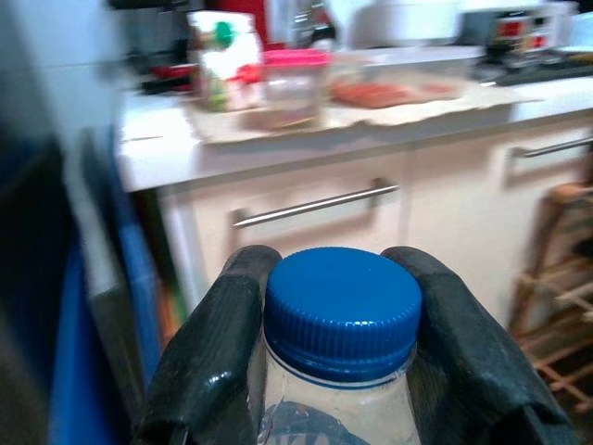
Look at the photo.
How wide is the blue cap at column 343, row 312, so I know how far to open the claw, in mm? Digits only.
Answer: 28
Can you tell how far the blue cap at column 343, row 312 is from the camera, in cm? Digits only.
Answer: 6.4
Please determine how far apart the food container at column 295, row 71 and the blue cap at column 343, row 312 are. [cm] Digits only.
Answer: 30.3
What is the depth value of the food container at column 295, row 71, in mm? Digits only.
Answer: 327
